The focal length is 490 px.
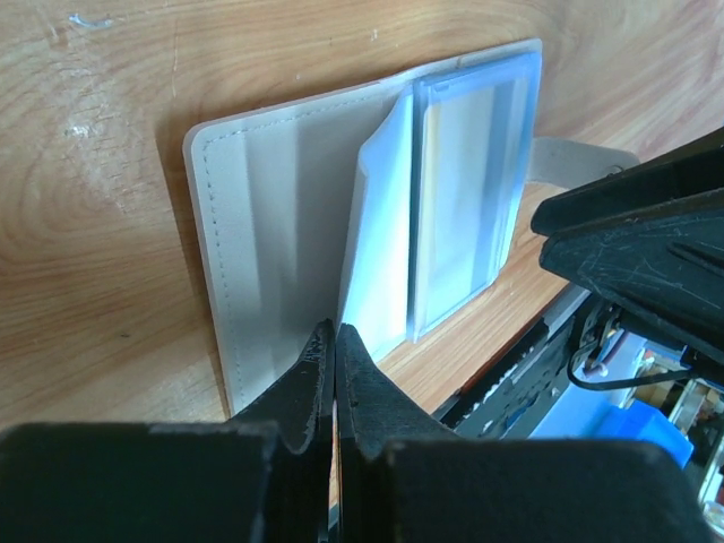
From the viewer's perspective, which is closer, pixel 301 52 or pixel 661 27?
pixel 301 52

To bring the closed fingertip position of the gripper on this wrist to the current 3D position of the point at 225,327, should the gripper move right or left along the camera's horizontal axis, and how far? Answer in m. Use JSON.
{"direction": "left", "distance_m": 0.027}

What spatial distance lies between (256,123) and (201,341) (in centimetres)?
5.7

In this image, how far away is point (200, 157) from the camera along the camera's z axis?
0.10 m

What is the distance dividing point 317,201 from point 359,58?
40 millimetres

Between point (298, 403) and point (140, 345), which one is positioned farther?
point (140, 345)

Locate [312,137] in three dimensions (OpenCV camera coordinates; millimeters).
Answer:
(-13, -34, 125)

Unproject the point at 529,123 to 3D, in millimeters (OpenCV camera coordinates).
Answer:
(68, -60, 203)

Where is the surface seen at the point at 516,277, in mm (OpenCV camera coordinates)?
(85, 4, 275)

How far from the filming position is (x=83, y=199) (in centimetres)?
9.2

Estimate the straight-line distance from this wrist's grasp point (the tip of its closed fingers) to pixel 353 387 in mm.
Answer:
55

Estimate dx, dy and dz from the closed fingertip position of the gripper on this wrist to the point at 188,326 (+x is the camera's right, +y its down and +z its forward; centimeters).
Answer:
(-3.6, -0.5, -2.8)

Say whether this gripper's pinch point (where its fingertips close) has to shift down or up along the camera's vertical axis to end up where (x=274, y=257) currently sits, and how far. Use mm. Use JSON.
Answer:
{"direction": "up", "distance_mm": 23}

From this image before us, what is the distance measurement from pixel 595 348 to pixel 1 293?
497 millimetres

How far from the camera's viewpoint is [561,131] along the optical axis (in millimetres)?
248

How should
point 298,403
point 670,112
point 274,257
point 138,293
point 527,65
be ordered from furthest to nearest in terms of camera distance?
point 670,112 > point 527,65 > point 274,257 > point 138,293 > point 298,403

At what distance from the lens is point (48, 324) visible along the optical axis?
0.312 feet

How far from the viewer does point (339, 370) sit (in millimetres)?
105

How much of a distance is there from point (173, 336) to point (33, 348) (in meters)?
0.03

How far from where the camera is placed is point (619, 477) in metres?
0.03

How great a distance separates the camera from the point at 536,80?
19.4 cm

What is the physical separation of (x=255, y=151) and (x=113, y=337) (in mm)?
53

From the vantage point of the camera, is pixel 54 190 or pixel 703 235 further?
pixel 703 235

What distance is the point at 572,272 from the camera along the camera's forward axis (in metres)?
0.16

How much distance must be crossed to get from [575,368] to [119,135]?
0.43 meters

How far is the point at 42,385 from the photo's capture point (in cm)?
9.9

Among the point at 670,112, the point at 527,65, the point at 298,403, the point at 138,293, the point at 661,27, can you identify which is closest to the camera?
the point at 298,403
